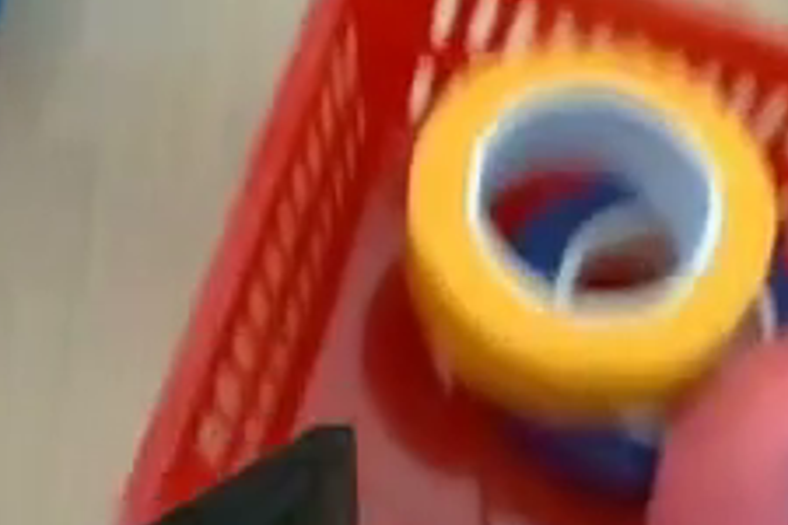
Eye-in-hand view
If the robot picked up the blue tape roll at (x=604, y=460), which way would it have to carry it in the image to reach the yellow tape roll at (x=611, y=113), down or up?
up
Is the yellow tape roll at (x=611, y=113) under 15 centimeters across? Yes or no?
Yes.
